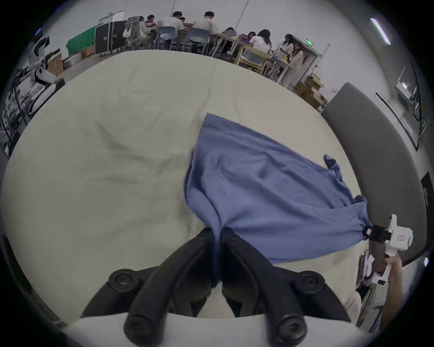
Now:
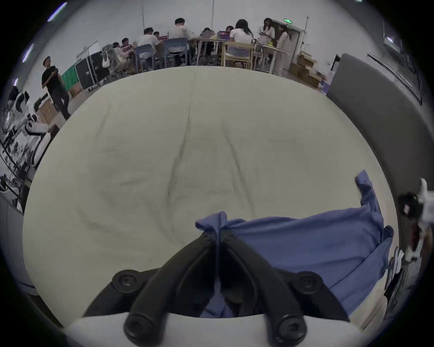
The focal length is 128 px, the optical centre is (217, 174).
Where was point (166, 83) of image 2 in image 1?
[191, 64]
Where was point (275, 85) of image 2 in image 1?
[277, 91]
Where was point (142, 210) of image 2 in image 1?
[171, 126]
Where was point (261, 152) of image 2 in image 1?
[256, 122]
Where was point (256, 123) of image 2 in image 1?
[256, 107]
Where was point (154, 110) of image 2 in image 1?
[183, 78]
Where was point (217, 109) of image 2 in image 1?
[230, 91]
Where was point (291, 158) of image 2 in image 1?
[276, 132]
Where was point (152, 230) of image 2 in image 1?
[176, 138]
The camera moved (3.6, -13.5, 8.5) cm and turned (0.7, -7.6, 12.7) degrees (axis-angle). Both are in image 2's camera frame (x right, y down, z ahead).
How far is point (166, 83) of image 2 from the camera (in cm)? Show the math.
Match in image 1: (191, 64)
Lens distortion: too large to triangulate
Depth by eye ≈ 45.2 cm
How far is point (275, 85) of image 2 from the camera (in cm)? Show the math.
Match in image 1: (277, 91)
Lens distortion: too large to triangulate
Depth by eye ≈ 53.3 cm
